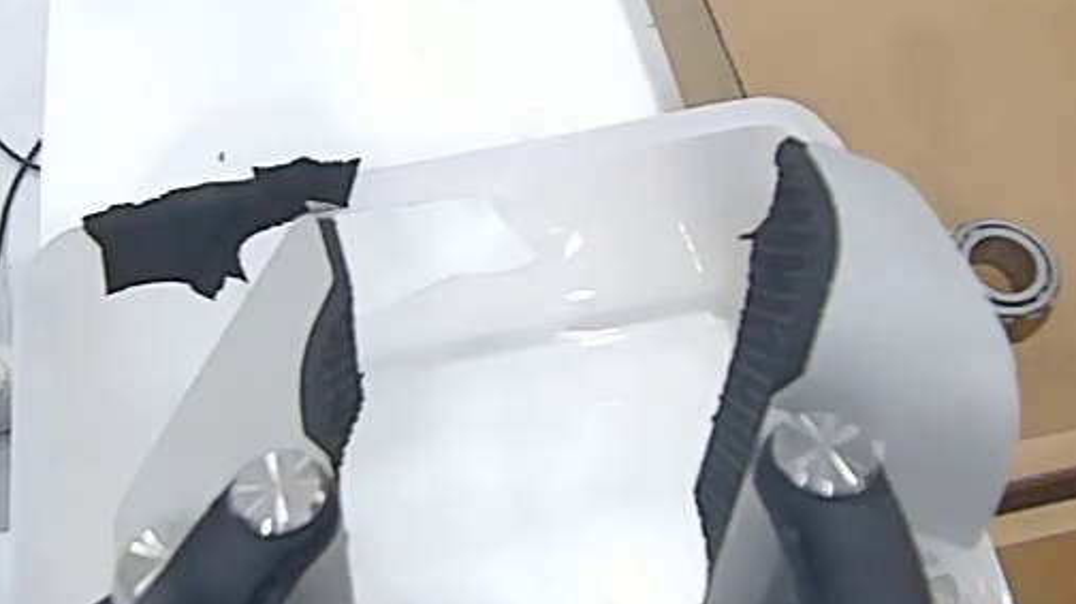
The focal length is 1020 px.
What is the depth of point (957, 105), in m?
0.342
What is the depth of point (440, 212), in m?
0.249
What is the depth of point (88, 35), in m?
0.394
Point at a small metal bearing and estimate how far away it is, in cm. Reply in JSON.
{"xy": [1015, 265], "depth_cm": 30.7}
